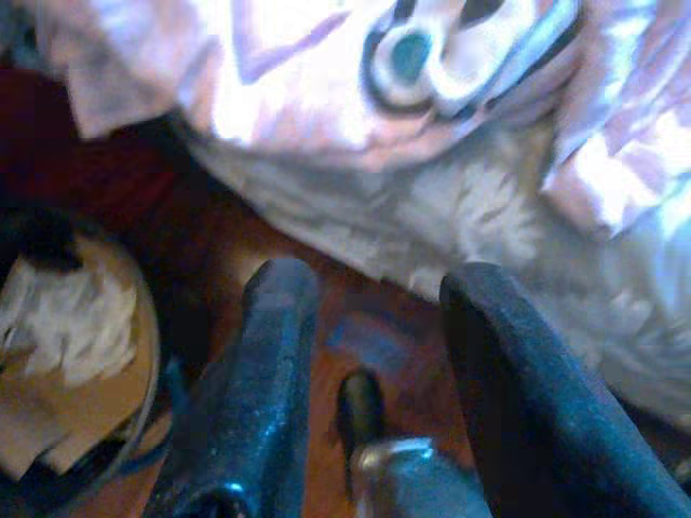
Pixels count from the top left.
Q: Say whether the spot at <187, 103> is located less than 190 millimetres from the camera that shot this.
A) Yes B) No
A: B) No
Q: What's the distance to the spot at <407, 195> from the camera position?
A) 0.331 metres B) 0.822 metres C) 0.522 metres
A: A) 0.331 metres
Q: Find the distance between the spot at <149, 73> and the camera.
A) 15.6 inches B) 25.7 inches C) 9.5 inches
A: C) 9.5 inches
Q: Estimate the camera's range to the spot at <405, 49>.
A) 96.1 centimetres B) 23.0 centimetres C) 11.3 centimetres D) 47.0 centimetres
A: B) 23.0 centimetres
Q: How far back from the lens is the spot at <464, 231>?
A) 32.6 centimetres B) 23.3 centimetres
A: A) 32.6 centimetres
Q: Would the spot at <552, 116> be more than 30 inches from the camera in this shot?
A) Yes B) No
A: B) No
